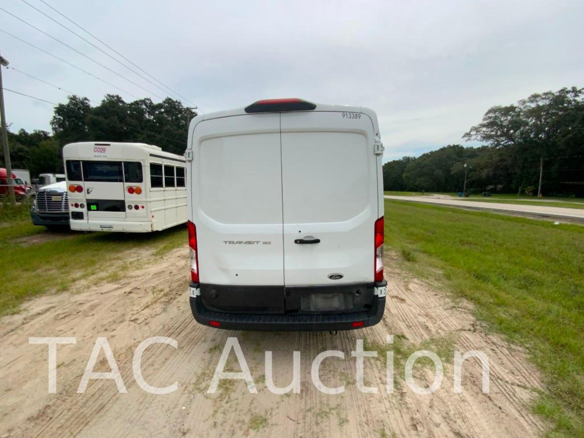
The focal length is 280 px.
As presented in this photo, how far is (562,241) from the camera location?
27.1 ft

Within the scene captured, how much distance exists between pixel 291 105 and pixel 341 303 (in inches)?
78.7

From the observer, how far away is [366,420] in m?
2.18

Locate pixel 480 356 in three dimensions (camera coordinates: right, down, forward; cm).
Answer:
(197, 144, 294)

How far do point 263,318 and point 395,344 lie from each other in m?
1.54

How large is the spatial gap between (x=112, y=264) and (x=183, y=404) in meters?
5.17

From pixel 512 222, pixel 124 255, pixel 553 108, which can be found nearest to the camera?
pixel 124 255

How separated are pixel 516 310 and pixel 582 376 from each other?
143 cm

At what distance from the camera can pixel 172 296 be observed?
456cm

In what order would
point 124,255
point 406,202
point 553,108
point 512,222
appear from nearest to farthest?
point 124,255 < point 512,222 < point 406,202 < point 553,108

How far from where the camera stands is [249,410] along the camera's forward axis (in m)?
2.29

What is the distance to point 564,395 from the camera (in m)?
2.35

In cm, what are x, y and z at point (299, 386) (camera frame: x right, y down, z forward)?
(7, 153, 256)

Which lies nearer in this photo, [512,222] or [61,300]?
[61,300]

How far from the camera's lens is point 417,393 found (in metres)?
2.44

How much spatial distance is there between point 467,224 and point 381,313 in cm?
1117

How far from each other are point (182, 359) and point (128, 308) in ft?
5.65

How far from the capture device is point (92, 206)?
7984mm

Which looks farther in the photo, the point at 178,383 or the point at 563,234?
the point at 563,234

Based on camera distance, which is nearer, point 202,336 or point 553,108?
point 202,336

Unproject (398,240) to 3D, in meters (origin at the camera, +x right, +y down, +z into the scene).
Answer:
(3.32, 0.68, 8.74)

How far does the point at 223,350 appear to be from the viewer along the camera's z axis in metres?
3.13

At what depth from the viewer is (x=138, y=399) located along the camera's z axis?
2.41 meters
